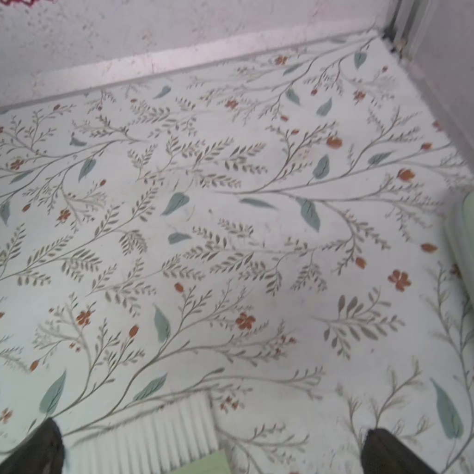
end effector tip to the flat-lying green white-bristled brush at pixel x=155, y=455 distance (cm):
14.6
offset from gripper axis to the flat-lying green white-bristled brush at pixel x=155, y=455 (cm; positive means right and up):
-4.0, -11.7
